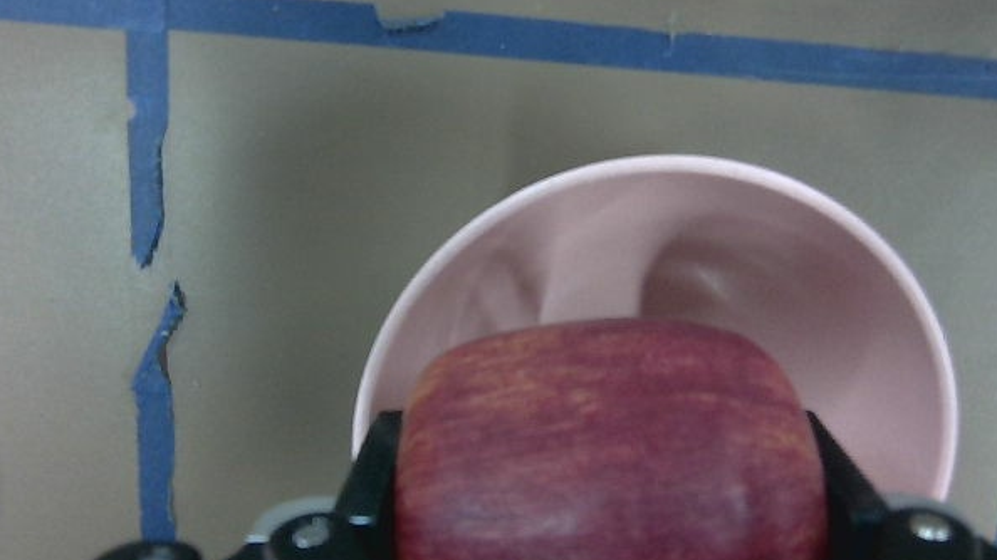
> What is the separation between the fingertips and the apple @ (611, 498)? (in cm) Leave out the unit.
4.9
